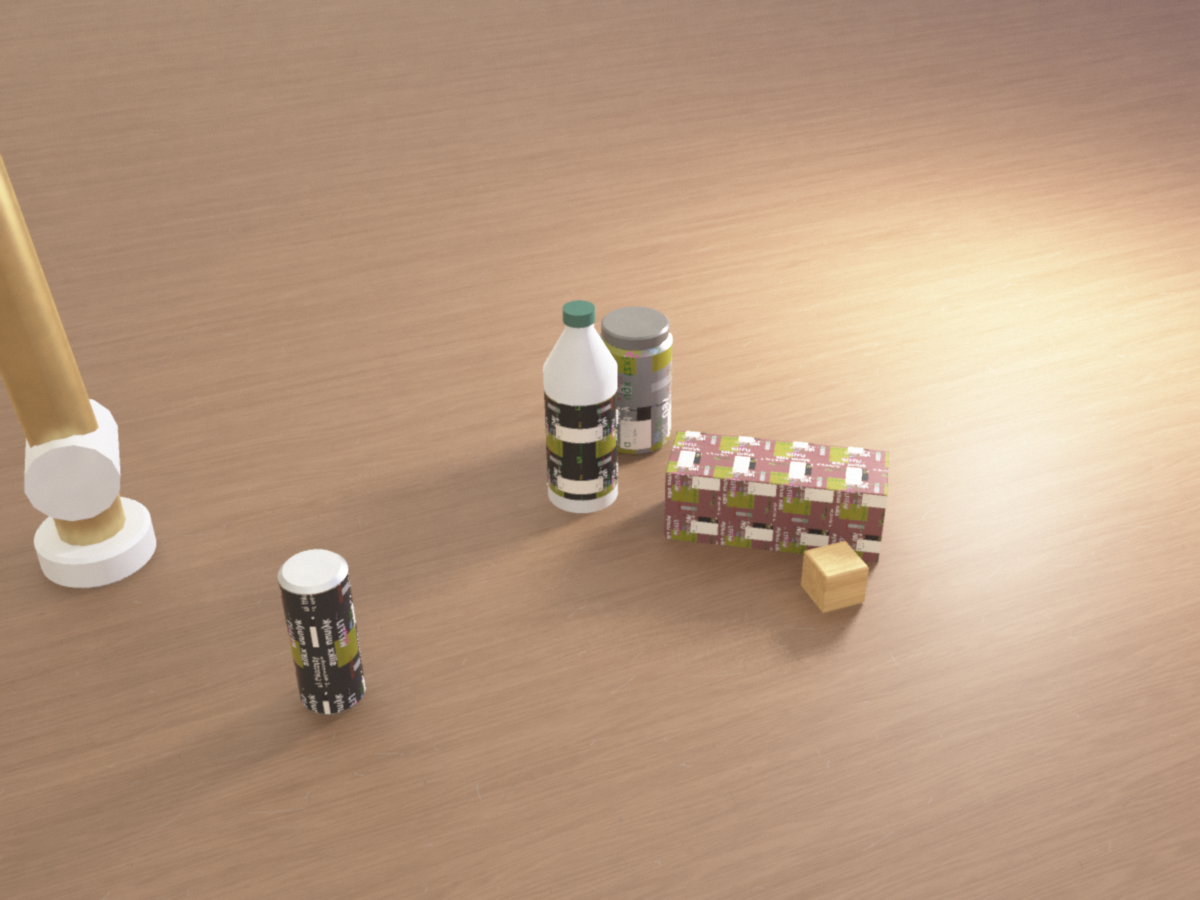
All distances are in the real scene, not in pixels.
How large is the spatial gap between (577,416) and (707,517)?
15.3 cm

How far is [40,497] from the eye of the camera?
1.145 metres

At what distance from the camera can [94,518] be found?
3.897ft

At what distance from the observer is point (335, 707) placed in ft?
3.477

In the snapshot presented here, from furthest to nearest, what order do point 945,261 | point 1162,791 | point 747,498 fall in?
point 945,261
point 747,498
point 1162,791

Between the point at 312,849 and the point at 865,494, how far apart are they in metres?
0.558

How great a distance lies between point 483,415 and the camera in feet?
4.727

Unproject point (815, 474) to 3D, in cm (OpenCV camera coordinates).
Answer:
(19.7, 2.2, 120.7)

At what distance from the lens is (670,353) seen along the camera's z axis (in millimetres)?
1328

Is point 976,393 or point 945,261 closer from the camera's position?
point 976,393

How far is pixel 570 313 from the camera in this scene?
3.922 ft

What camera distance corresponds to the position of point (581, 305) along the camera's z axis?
120.8 cm

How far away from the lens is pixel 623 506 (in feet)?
4.264

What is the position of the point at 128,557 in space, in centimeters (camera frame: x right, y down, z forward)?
(-42.9, 9.8, 120.5)

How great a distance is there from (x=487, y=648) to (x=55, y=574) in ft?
1.331

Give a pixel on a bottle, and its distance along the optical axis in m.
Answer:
(581, 415), 1.228 m

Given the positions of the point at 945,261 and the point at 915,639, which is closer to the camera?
the point at 915,639

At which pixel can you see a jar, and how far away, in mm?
[640, 376], 1314 mm

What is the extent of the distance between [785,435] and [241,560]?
569mm
